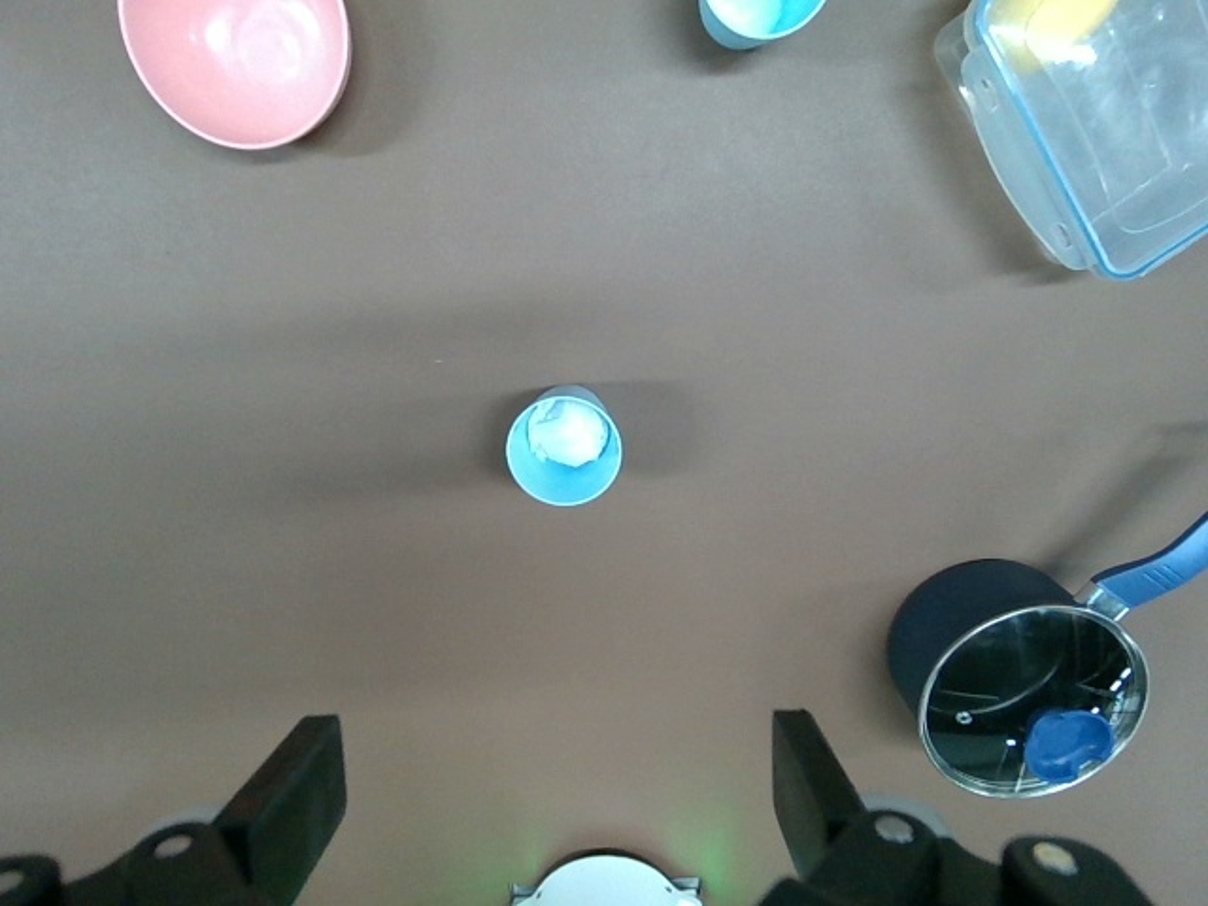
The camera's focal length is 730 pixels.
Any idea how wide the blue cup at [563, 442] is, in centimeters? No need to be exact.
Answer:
about 8 centimeters
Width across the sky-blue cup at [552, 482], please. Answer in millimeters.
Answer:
about 81 millimeters
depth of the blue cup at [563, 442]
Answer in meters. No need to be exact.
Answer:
about 0.54 meters
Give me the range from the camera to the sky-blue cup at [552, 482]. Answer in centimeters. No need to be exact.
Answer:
about 53 centimeters
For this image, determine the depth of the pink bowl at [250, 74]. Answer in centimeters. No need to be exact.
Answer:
about 48 centimeters
